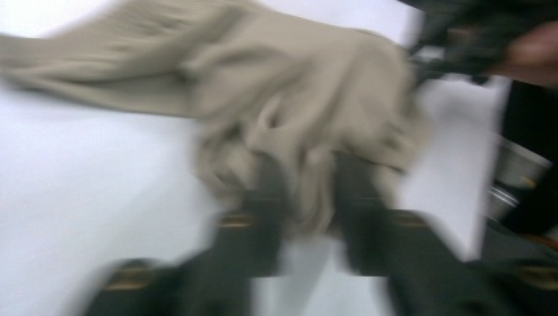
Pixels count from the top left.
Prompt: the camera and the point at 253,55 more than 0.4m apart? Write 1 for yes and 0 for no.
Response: 0

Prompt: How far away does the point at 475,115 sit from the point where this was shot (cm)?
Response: It's roughly 31.1cm from the lens.

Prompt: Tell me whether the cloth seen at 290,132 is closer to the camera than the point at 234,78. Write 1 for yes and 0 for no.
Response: 1

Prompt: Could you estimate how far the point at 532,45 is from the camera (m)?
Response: Estimated at 0.216m.

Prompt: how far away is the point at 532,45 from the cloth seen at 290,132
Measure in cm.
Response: It comes to 22.1cm.

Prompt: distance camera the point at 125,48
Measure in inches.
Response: Roughly 8.6in.

